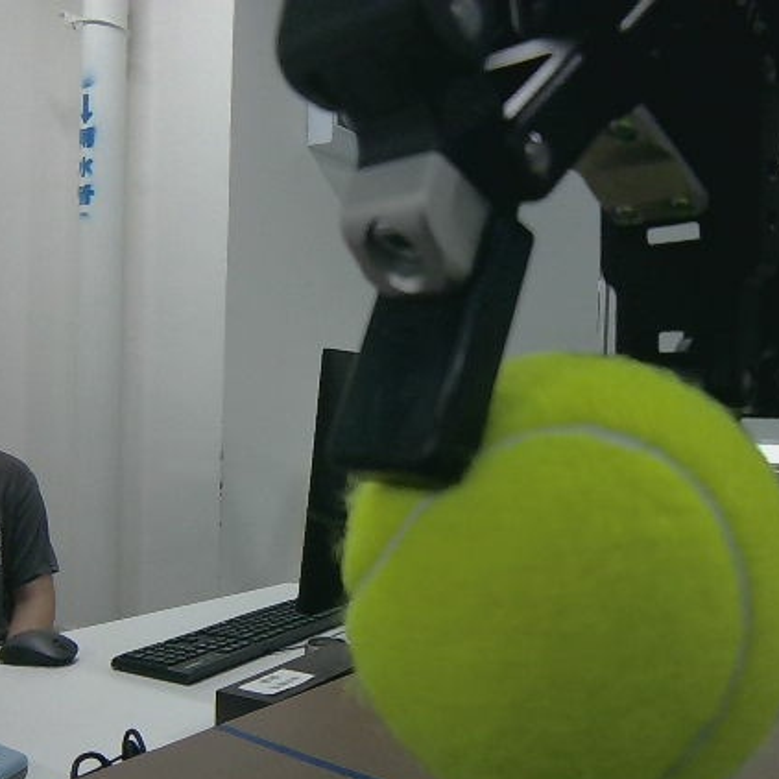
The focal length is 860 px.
### teleop here, will the tennis ball at pixel (576, 623) fit between the pads at 0.1 m open?
yep

